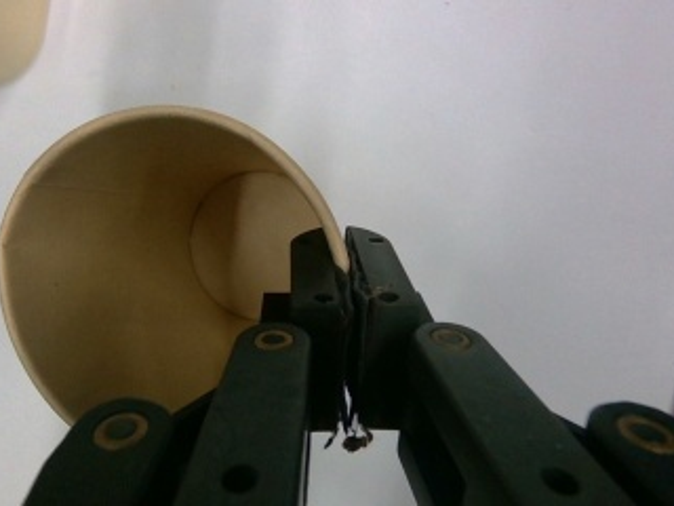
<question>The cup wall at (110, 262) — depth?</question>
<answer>0.126 metres.</answer>
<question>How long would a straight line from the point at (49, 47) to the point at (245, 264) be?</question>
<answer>0.122 metres.</answer>
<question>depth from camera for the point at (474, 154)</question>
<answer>0.181 metres.</answer>
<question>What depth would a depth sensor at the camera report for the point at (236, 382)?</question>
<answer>0.063 metres.</answer>
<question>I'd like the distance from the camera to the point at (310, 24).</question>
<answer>0.177 metres.</answer>
